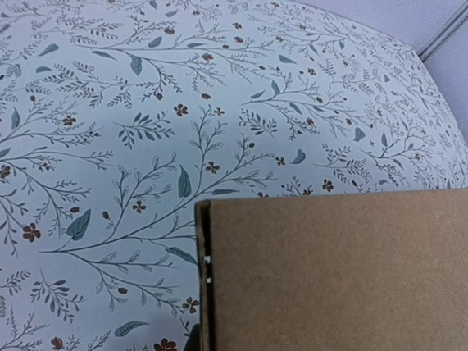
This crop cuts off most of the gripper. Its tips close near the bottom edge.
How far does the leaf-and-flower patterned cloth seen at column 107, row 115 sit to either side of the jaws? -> Should be 12 cm left.
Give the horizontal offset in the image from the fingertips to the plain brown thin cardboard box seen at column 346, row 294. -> Roughly 3 cm right for the plain brown thin cardboard box.
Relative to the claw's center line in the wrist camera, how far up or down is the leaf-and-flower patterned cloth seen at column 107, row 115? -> Should be 4 cm up.
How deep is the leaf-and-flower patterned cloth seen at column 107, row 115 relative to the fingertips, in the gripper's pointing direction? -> Something like 23 cm.
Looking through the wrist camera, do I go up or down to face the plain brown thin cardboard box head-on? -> Up, in its own frame.
